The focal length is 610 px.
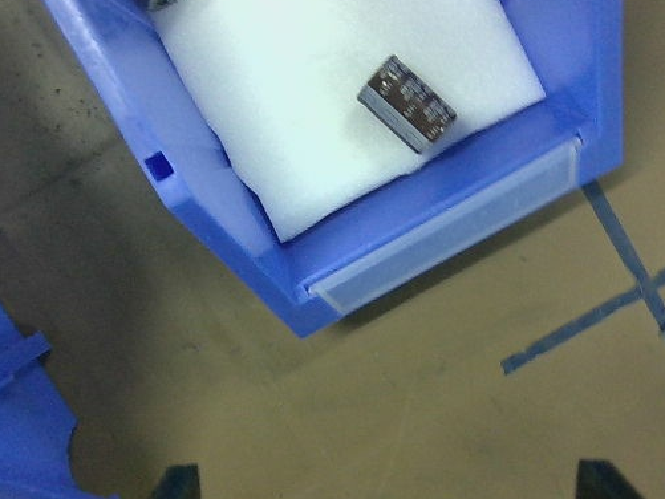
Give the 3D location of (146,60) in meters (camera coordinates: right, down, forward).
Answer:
(-0.088, -0.090, 0.293)

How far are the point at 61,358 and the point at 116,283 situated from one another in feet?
0.208

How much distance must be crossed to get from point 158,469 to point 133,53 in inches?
10.80

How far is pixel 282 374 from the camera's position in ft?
1.324

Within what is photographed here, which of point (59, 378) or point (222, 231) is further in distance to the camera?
point (59, 378)

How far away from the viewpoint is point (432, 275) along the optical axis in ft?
1.289

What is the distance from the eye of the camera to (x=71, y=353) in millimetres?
403

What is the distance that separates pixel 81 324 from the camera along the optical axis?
1.312ft

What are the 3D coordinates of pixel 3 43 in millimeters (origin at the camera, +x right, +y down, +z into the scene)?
(-198, -124, 373)

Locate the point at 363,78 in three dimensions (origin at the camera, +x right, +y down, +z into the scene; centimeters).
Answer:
(1.8, -10.0, 36.1)

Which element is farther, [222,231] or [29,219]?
[29,219]

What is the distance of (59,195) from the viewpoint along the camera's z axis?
0.387 metres

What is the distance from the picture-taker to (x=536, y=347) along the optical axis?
39.9 cm

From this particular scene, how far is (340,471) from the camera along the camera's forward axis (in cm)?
41.3

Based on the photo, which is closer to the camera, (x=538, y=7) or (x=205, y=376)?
(x=538, y=7)

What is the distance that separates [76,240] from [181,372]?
10.7 cm

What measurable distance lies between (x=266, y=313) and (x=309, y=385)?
0.056 meters

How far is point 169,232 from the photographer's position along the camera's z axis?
39.1 cm

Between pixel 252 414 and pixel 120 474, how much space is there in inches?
3.93

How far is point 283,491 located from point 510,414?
0.161 m

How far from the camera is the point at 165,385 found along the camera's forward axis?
0.405 meters
